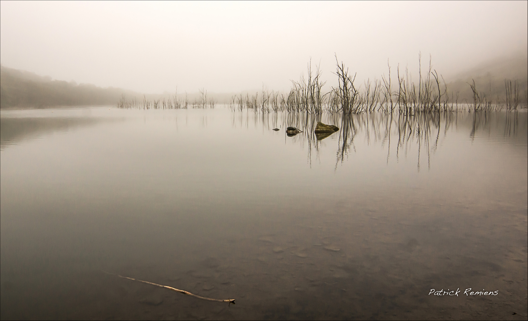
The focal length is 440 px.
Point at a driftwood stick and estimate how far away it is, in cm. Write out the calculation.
Position in the image: (173, 289)
Opposite edges: (101, 270), (233, 303)
Apparent size = sqrt((233 - 101)**2 + (303 - 270)**2) = 136 px
True size ~ 100.0 cm
Distance from the camera = focal length * true size / apparent size = 440 * 100.0 / 136 = 323.5 cm
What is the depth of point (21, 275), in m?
3.739
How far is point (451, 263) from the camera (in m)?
3.670
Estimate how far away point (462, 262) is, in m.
3.683
